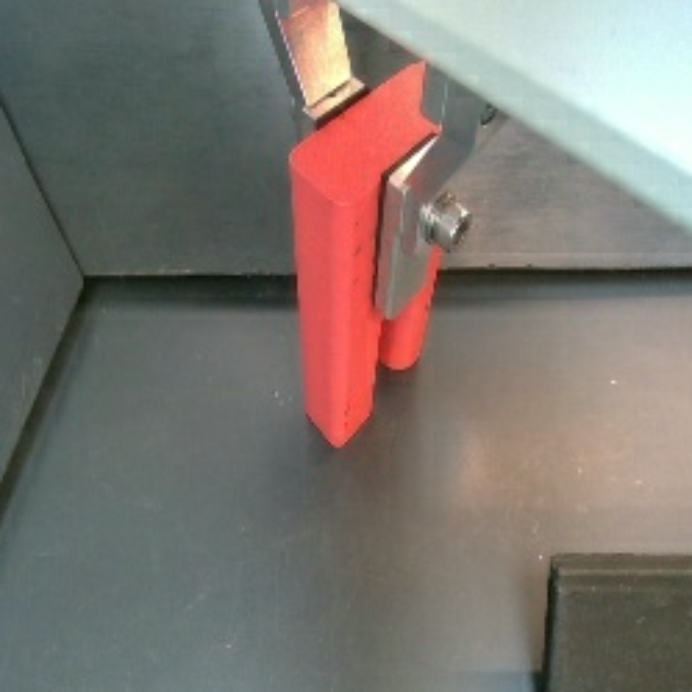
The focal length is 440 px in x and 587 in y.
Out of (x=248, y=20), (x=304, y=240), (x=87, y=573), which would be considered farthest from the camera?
(x=248, y=20)

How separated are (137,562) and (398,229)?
5.39 inches

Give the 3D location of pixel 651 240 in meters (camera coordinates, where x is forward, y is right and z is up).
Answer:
(0.222, 0.155, 0.040)

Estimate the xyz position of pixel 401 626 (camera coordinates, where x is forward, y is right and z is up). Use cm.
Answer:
(15.5, 2.0, -7.5)

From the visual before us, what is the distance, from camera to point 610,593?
128 mm

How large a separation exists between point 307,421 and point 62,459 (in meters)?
0.11

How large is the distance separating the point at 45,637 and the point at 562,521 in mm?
197

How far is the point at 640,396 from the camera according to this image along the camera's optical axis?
0.654 feet

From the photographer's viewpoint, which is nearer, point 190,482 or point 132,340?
point 190,482

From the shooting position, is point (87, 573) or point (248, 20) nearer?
point (87, 573)

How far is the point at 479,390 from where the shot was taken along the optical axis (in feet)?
0.66

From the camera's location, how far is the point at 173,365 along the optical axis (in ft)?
0.70

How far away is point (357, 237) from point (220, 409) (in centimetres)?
10.4

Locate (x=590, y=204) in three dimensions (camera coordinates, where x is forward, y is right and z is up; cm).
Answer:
(22.1, 12.4, 5.4)

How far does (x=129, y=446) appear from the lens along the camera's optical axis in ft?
0.63

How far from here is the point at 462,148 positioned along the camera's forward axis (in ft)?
0.35

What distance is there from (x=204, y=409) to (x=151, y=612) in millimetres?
67

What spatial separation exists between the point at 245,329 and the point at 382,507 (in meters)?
0.10

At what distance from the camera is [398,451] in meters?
0.19

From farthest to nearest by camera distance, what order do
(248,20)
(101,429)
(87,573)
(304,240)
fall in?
(248,20) → (101,429) → (87,573) → (304,240)

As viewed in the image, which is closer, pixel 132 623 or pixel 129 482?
pixel 132 623

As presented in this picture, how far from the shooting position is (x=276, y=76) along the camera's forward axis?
0.22 metres

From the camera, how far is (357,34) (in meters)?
0.21
